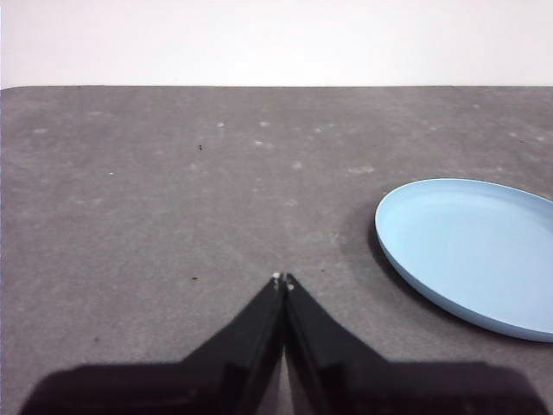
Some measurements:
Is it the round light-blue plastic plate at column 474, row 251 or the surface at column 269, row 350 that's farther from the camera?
the round light-blue plastic plate at column 474, row 251

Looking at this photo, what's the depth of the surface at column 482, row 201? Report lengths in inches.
15.7 inches

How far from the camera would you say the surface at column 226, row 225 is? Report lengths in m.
0.362 metres

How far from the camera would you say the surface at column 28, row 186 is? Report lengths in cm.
40.4 centimetres

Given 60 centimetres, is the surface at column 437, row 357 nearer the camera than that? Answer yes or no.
yes

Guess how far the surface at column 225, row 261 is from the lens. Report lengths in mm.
319 millimetres

